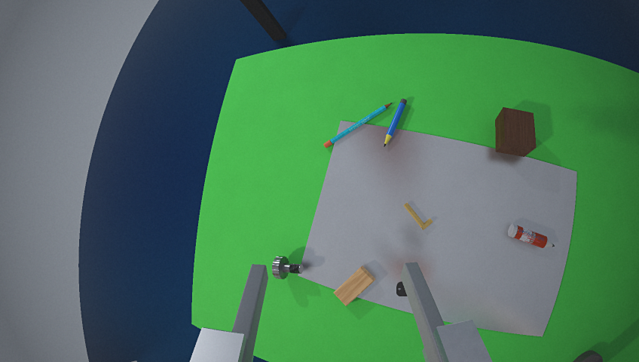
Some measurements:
Find the depth of the hex key near (417, 218). Around 13 inches
What's the straight distance from the pencil near (356, 125) over to the marker near (529, 236)? Around 13 inches
So how far away from us is the pencil near (356, 125) in this picture? Around 16 inches
depth of the spot at pixel (380, 268) Around 14 inches
The spot at pixel (276, 42) is it farther from camera than the pen near (395, 120)? Yes
Next: the spot at pixel (222, 226) or the block near (354, 286), which is closer to the camera? The block near (354, 286)
If I'm looking through this camera, how far away is the marker near (529, 236)? Around 10 inches
Farther one, the spot at pixel (208, 227) or the spot at pixel (561, 308)? The spot at pixel (208, 227)
